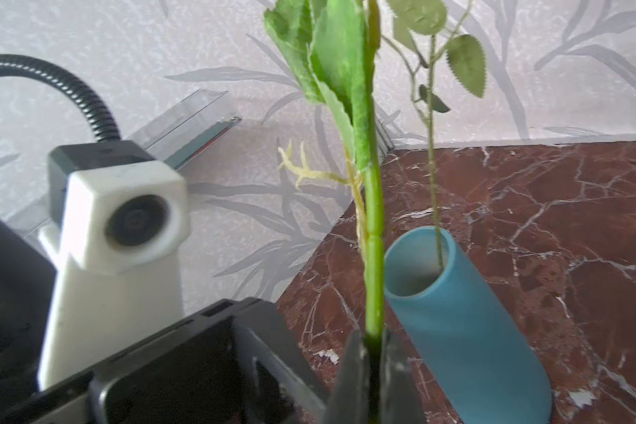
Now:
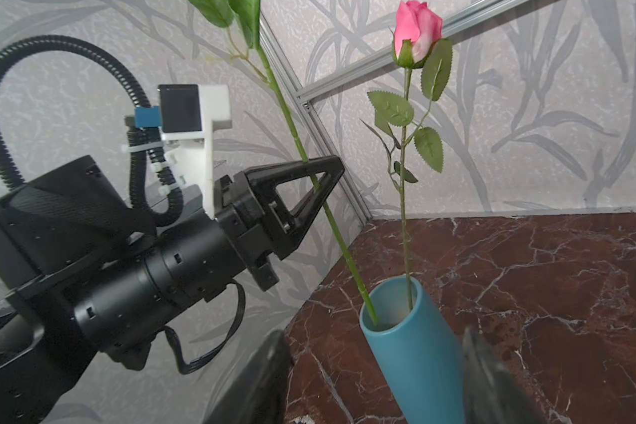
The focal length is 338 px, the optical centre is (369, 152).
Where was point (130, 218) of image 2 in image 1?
moved
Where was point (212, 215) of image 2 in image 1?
moved
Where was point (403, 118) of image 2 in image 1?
[432, 22]
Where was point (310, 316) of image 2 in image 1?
[332, 250]
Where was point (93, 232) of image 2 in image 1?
moved
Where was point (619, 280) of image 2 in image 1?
out of view
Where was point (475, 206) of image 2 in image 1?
[510, 133]
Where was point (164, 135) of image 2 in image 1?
moved
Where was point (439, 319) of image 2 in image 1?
[476, 278]
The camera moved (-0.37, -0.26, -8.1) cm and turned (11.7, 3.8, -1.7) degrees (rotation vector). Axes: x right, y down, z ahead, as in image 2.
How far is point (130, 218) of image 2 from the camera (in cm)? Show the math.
Same point in image 1: it moved, so can't triangulate
Depth by eye ~ 23.5 cm
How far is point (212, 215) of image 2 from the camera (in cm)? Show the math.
Same point in image 1: it moved, so can't triangulate
Depth by eye ~ 22.9 cm
